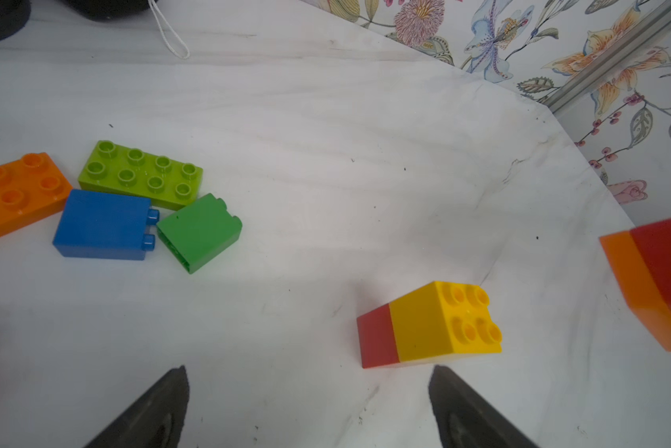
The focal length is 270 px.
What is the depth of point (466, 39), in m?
0.518
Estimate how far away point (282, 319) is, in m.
0.172
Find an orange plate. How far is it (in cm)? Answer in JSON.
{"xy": [32, 182], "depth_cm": 14.3}
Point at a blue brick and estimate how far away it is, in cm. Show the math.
Pixel: (104, 224)
Edge pixels: (102, 257), (110, 194)
Size in pixels = √((110 - 102)² + (257 - 194)²) = 64 px
True size ≈ 3.3 cm
Depth = focal length × true size / size in pixels = 270 × 3.3 / 64 = 13.9 cm
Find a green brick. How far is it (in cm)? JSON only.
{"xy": [125, 171], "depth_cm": 16.2}
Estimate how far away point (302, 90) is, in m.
0.290
